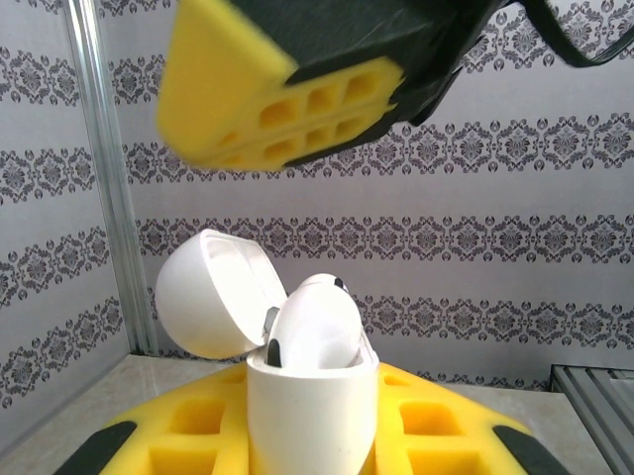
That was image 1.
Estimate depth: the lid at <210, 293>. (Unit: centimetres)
I'd estimate 6.2 centimetres.
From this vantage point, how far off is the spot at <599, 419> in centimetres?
Around 48.7 centimetres.
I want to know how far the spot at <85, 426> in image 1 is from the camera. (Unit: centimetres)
Maybe 53.0 centimetres.
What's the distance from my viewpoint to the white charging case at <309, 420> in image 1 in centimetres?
5.3 centimetres or so.
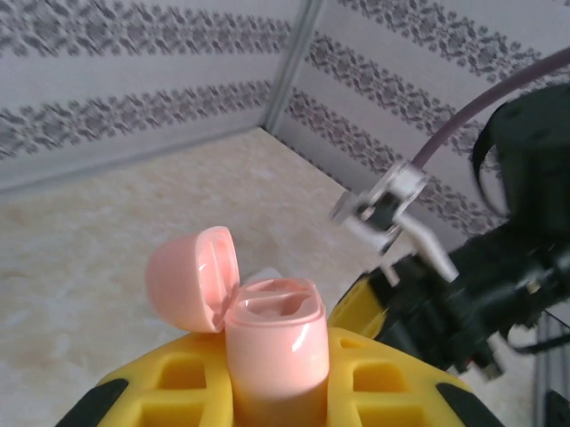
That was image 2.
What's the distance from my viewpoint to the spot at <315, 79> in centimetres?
The camera is 80.4 centimetres from the spot at <315, 79>.
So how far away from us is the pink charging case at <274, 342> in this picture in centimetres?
Somewhere near 6.1 centimetres.
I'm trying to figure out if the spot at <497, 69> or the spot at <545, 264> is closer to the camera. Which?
The spot at <545, 264>, by the look of it.
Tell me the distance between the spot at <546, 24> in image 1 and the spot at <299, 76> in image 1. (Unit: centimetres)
My estimate is 9.6 centimetres.
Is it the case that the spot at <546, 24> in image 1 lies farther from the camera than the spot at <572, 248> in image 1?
Nope.
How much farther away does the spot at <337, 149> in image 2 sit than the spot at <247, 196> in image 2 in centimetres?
My estimate is 20.0 centimetres.
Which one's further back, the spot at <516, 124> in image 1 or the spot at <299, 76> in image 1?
The spot at <516, 124> in image 1 is the farther one.
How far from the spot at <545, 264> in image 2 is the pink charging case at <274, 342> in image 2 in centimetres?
Best guess: 20.8 centimetres.
